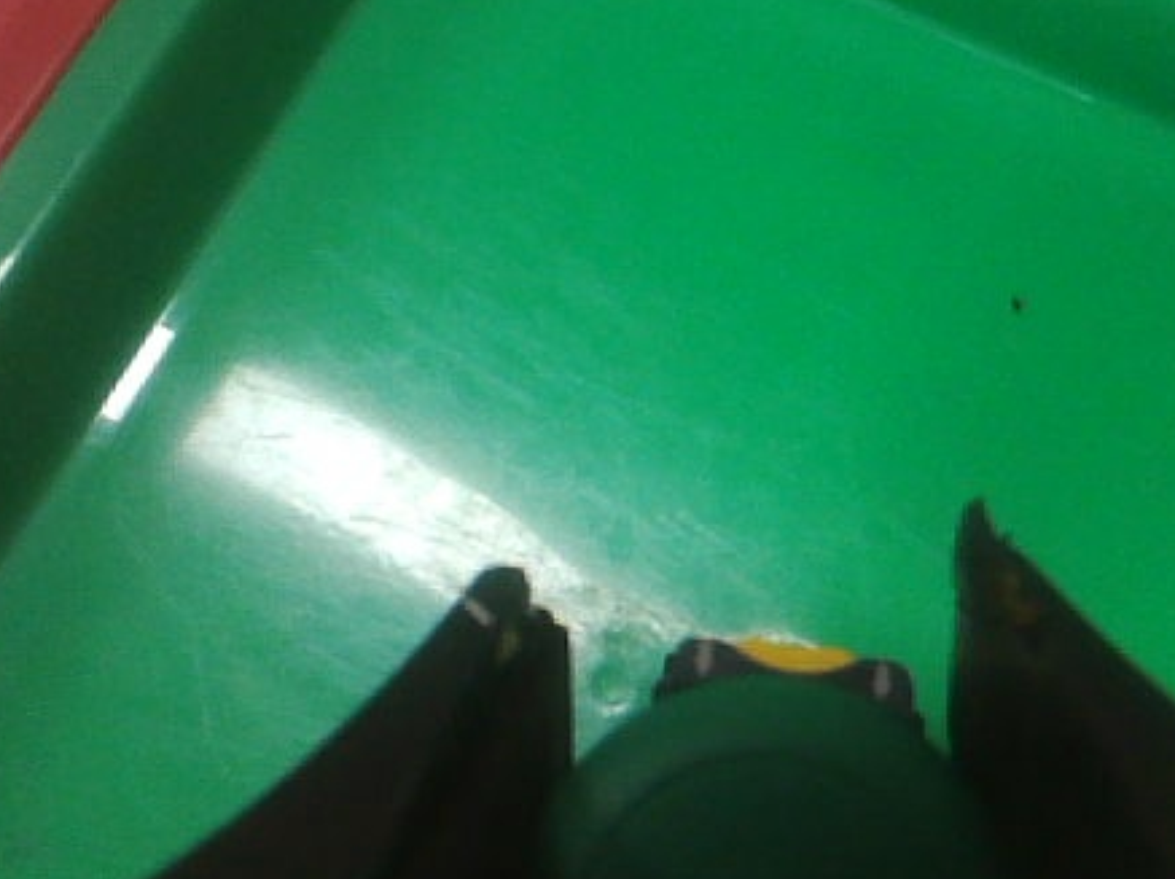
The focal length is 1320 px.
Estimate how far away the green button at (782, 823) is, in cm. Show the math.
Physical span ≈ 3.1 cm
Edge pixels: (552, 823), (985, 823)
Span in the image = 985 - 552 = 433 px
Distance from the camera = focal length · physical span / span in the image = 1320 · 3.1 / 433 = 9.5 cm
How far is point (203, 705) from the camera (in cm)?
22.9
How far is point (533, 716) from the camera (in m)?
0.102
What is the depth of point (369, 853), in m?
0.071
